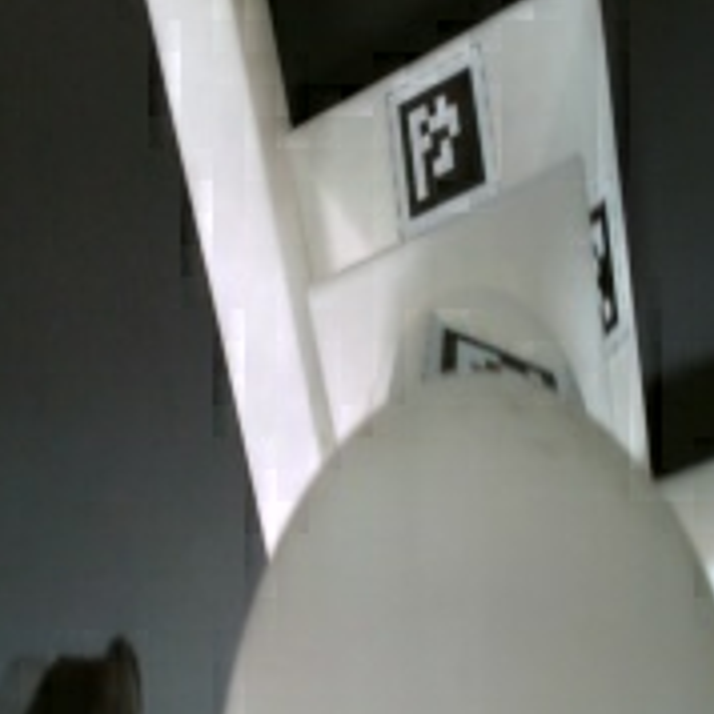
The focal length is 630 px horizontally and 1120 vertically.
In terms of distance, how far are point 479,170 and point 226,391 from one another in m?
0.09

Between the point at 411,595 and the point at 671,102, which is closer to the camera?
the point at 411,595

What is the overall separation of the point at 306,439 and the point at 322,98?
0.06 metres

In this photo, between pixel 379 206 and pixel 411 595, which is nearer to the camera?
pixel 411 595

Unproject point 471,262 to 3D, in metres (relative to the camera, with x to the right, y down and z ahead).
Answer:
(0.023, -0.011, 0.125)

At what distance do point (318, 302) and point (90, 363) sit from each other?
0.11m

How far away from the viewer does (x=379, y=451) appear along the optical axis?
2.92 inches

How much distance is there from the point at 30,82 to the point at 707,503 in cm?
21.2

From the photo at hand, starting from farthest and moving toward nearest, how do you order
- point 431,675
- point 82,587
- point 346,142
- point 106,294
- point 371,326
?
point 82,587 → point 106,294 → point 346,142 → point 371,326 → point 431,675

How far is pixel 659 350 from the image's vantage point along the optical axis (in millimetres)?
184

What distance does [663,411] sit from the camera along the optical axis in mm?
187

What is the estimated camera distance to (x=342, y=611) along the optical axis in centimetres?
6.8

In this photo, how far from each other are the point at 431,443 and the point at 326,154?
114 mm

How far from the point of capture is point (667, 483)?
190 mm

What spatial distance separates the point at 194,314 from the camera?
0.20 meters

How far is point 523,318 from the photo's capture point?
0.12m

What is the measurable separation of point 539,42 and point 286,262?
0.07 meters

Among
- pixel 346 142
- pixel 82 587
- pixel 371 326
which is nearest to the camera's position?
pixel 371 326

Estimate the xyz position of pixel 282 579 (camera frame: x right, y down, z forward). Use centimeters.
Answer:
(-0.8, 1.4, 7.2)

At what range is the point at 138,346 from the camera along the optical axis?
0.684 ft

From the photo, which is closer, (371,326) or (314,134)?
(371,326)

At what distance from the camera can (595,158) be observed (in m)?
0.16

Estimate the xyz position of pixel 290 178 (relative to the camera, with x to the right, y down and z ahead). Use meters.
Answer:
(-0.019, -0.028, 0.179)
